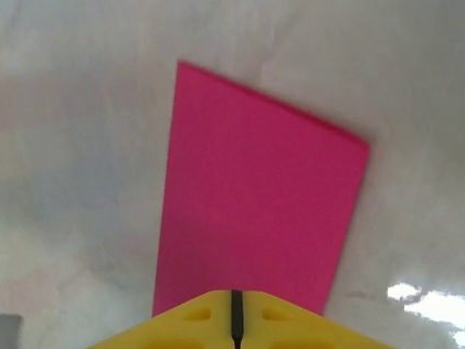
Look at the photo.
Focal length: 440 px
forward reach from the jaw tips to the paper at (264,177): 7.6 cm
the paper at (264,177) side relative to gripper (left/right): right
